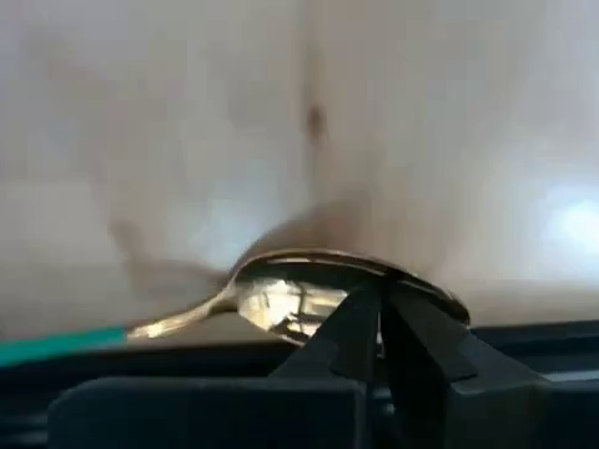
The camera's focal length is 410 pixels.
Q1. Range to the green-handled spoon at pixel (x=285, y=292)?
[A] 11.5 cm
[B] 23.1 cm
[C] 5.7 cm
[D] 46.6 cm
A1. [A] 11.5 cm

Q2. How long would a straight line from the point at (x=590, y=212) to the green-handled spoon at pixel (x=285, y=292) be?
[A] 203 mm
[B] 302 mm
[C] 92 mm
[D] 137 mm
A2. [C] 92 mm

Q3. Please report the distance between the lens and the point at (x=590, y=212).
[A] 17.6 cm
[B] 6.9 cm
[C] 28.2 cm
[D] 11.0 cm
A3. [D] 11.0 cm

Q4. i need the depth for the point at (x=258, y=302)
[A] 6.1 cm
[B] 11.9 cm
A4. [B] 11.9 cm

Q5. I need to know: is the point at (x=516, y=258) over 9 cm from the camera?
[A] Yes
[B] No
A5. [A] Yes

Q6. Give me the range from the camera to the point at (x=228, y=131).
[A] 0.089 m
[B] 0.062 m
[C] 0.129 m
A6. [A] 0.089 m

